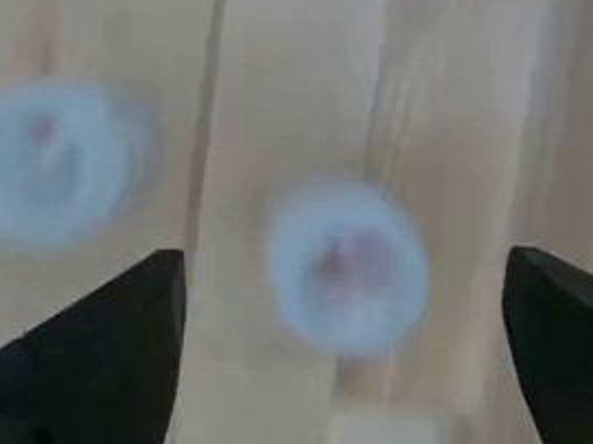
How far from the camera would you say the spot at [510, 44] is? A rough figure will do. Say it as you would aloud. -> One hundred ninety-one millimetres
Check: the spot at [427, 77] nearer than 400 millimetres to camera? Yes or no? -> Yes
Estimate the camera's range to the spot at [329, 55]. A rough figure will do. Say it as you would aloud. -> One hundred eighty-seven millimetres
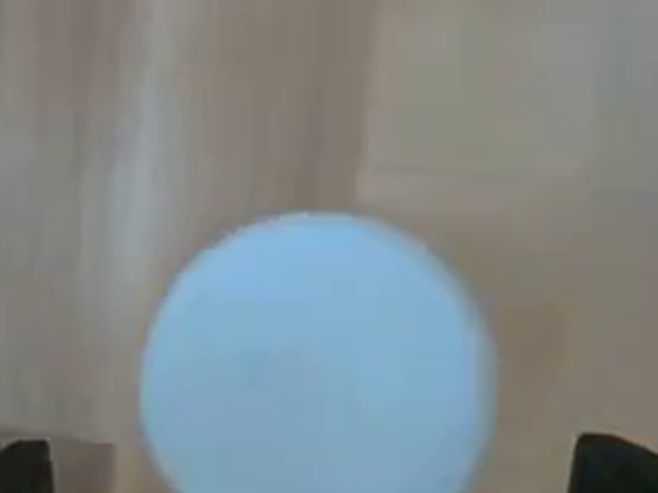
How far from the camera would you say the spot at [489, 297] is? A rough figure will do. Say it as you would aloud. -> One hundred eighty-three millimetres
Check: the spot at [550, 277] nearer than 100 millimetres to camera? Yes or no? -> No
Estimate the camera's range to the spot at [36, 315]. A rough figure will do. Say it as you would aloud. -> One hundred eighty-six millimetres
